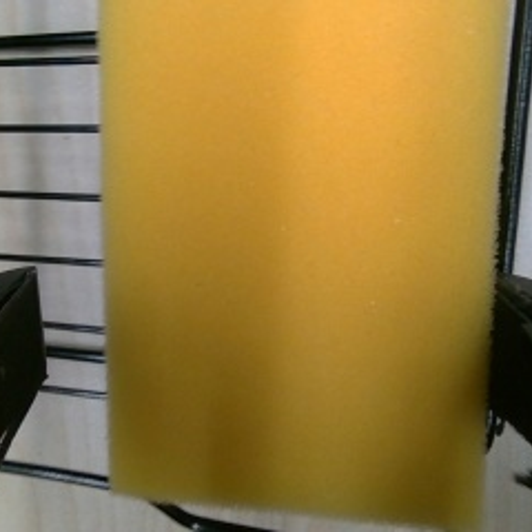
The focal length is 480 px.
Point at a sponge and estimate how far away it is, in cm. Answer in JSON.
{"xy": [295, 253], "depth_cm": 8.4}
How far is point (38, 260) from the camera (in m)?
0.167
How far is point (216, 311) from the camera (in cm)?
8.8
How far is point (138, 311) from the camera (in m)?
0.091
